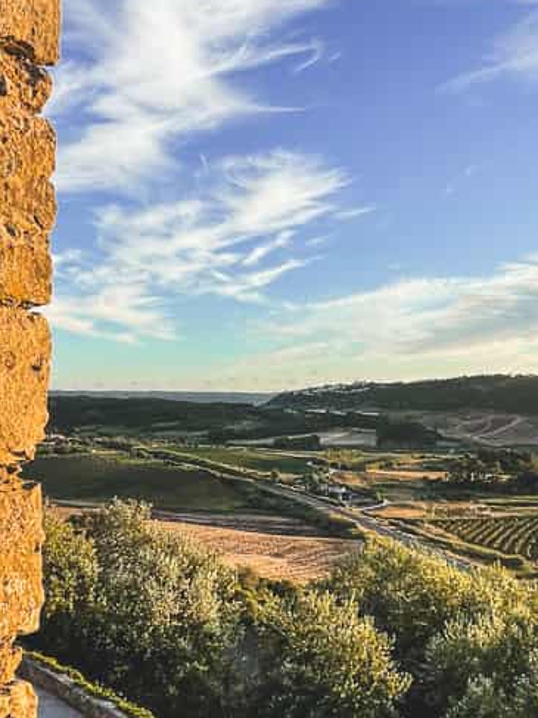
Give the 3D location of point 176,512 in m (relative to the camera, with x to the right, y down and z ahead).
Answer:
(-5.80, 9.50, 58.12)

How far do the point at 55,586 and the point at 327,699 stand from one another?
247 inches

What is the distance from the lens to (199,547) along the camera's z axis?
1055 inches

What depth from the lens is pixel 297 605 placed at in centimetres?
2156

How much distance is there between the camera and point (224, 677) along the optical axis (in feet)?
62.8

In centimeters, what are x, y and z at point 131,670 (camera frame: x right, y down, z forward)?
(-274, 625, 1908)

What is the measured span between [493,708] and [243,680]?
16.8ft

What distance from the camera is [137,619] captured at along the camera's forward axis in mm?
19374

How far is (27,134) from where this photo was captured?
302cm

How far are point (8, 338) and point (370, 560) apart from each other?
25909mm

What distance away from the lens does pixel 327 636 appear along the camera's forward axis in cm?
1912

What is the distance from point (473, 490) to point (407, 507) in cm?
1128

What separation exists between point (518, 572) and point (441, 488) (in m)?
31.2

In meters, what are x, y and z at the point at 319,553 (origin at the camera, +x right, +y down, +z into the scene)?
(2.84, 10.04, 47.60)

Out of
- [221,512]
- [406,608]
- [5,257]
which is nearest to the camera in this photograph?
[5,257]

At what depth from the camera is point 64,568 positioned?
20.0 metres

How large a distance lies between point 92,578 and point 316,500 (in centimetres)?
4896

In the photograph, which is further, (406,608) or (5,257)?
(406,608)

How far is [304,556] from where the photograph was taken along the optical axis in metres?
46.6

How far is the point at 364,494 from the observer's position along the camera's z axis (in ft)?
247

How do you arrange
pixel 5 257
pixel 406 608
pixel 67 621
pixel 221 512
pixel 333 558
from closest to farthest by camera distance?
pixel 5 257
pixel 67 621
pixel 406 608
pixel 333 558
pixel 221 512

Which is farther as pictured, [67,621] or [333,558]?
[333,558]
